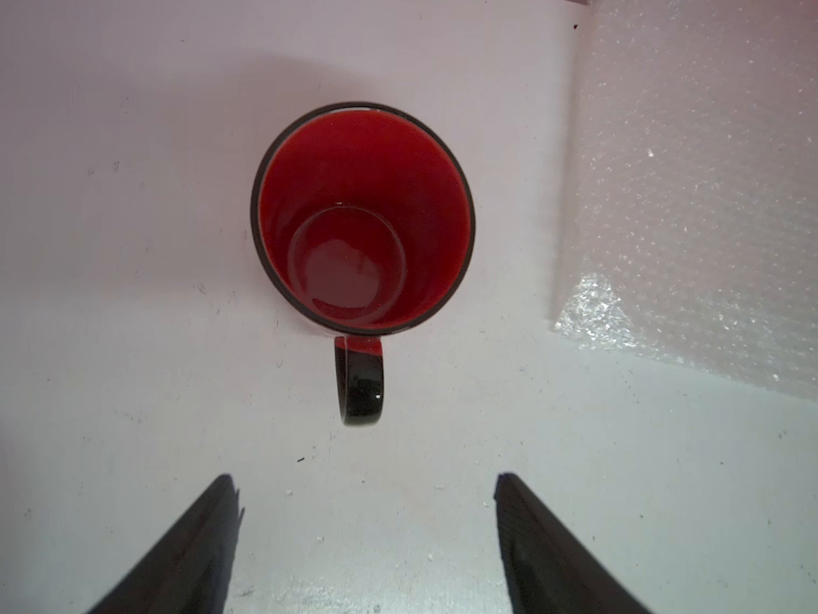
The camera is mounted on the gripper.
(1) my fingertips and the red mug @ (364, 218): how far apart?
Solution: I estimate 159 millimeters.
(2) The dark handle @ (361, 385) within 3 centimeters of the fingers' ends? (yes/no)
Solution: no
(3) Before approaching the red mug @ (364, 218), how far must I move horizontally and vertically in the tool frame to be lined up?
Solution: Move the gripper 1 millimeter right and 23 millimeters up.
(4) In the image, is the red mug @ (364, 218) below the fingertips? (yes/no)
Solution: No.
